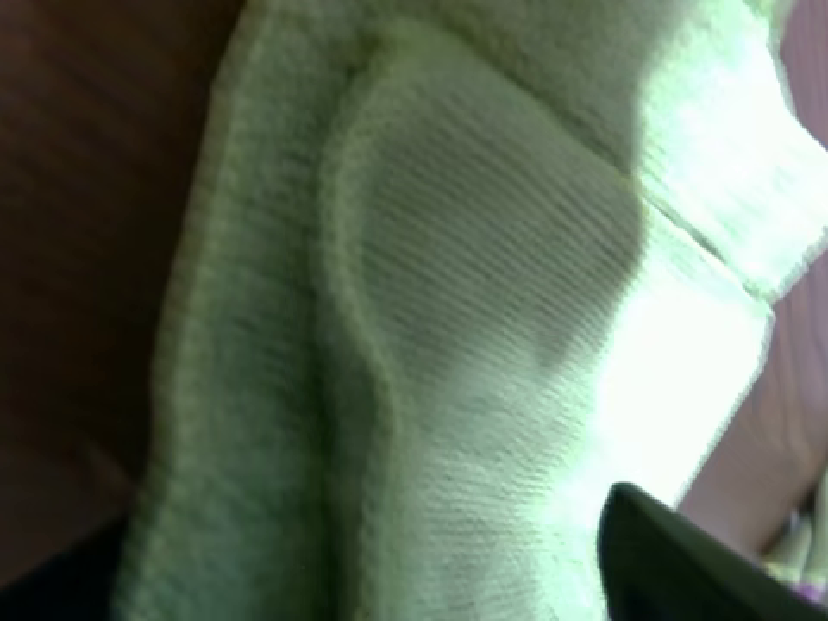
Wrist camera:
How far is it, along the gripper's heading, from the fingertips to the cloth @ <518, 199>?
1.0 in
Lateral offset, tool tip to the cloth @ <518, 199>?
right 0.9 in
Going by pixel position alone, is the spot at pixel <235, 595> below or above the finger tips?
below
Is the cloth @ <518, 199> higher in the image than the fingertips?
yes
